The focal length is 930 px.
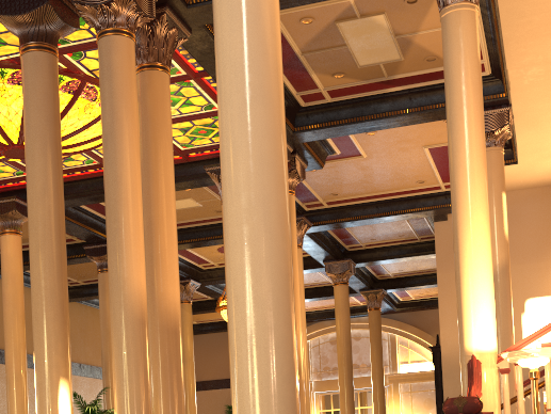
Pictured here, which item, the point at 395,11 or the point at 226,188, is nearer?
the point at 226,188

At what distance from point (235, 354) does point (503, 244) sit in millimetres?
8889

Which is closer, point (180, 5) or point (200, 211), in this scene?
point (180, 5)

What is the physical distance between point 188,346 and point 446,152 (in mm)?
9248

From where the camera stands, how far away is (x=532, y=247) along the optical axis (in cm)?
1836

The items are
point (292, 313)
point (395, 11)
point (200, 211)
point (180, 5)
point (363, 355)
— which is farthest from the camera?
point (363, 355)

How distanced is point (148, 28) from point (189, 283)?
43.0 ft

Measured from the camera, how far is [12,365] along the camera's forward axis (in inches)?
603

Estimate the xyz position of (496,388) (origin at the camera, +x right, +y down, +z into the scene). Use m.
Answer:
(2.07, 1.64, 8.42)

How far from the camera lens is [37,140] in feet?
30.9

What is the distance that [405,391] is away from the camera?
29.3 metres

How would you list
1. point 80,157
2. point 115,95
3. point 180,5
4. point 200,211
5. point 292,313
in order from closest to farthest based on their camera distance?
point 292,313, point 115,95, point 180,5, point 80,157, point 200,211

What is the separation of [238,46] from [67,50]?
695cm

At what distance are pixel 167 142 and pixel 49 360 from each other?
261 centimetres

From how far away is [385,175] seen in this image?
16977 millimetres

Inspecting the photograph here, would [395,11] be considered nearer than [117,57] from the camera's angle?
No

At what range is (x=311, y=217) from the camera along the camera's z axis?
18844mm

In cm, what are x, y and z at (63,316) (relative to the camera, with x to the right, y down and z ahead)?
(-204, 104, 903)

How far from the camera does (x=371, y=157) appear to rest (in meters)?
16.0

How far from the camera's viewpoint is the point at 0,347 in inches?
851

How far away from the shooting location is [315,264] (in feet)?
74.1

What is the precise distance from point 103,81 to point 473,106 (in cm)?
349

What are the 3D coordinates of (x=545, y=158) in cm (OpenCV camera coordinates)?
(475, -83, 1695)
